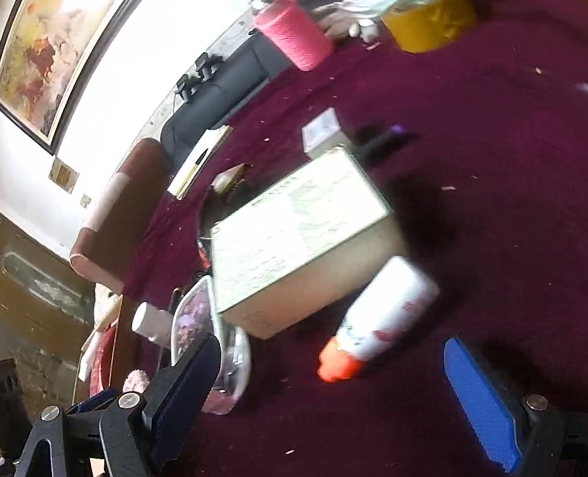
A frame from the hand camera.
which is nearer, the surface at [292, 140] or the surface at [95, 300]
=> surface at [292, 140]
depth of the surface at [510, 144]
Use centimeters. Just the number.
=> 14.9
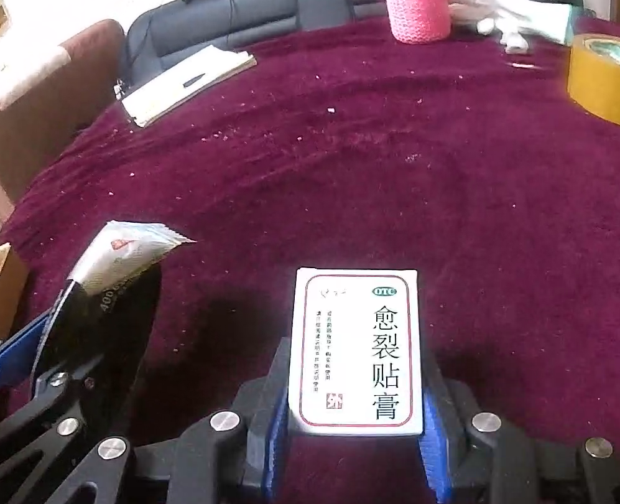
which is nearer, the surface at [500, 275] or the surface at [241, 441]
=> surface at [241, 441]
depth of the surface at [259, 110]
Use centimeters. Just the number.
=> 37.8
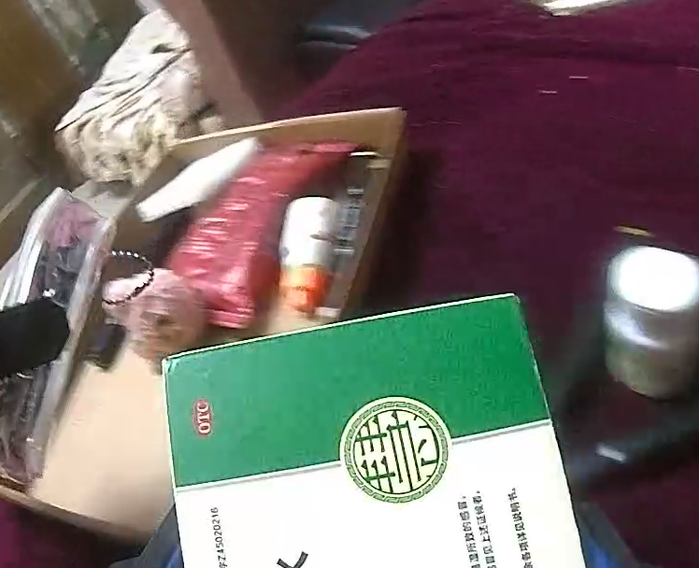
which is nearer, the surface at [44, 546] or the surface at [476, 315]
=> surface at [476, 315]
depth of the surface at [491, 337]
Use centimeters. Just the number.
=> 10.3
